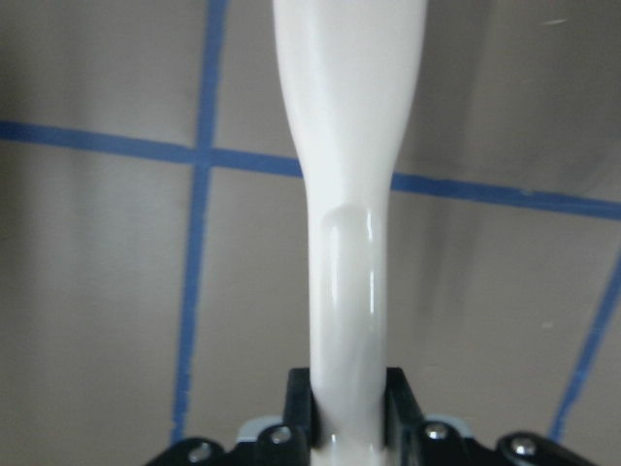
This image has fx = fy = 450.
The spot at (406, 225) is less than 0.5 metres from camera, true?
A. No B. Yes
B
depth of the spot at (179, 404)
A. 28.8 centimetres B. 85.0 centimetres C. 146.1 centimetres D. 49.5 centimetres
A
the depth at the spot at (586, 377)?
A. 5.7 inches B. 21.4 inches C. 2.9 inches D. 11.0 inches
D
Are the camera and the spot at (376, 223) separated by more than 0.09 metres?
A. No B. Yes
B
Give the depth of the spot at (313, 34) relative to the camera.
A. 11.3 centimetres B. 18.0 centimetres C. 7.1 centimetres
A
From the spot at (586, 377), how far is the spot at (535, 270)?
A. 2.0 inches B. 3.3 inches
B
